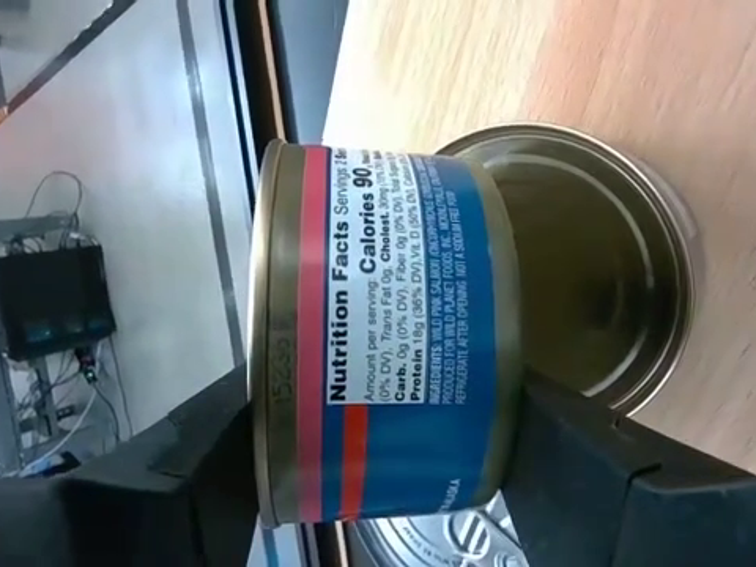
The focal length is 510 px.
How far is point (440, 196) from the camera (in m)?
0.089
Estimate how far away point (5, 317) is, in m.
2.346
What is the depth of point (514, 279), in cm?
8.6
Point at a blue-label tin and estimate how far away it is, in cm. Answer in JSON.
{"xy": [378, 322], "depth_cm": 8.0}
